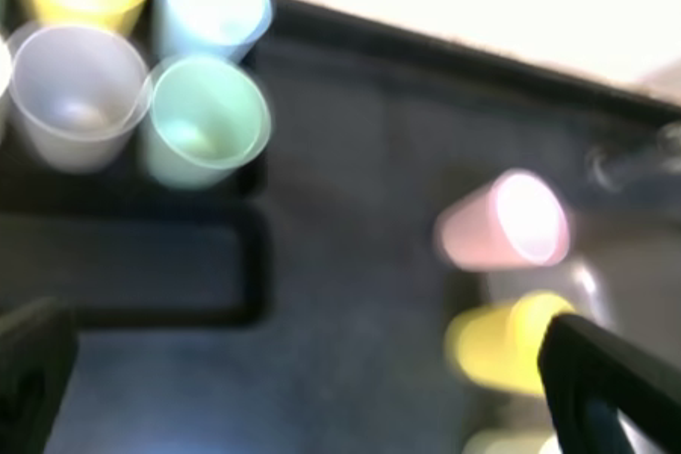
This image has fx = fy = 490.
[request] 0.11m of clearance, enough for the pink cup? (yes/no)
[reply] Yes
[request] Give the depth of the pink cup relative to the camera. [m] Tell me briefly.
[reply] In this image, the depth of the pink cup is roughly 0.382m.
